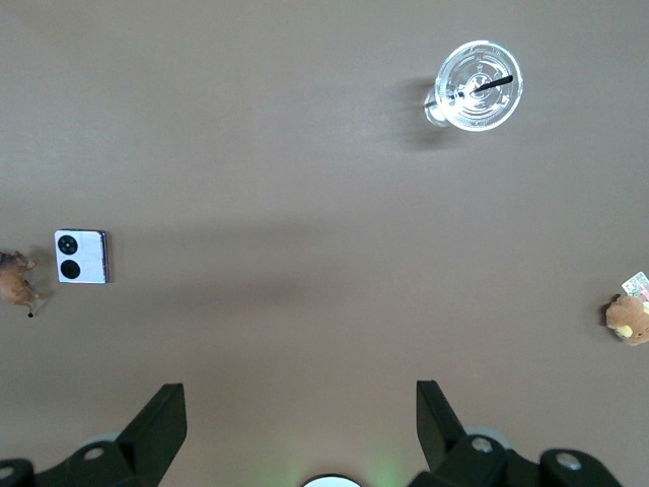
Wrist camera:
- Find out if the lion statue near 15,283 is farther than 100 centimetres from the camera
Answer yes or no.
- no
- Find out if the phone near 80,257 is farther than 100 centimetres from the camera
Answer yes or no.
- no
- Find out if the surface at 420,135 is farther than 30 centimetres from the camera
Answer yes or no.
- yes
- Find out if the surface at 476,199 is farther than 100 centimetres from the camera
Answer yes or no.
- no
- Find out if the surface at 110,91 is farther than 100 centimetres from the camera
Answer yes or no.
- no
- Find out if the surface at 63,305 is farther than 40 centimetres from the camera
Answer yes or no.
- yes
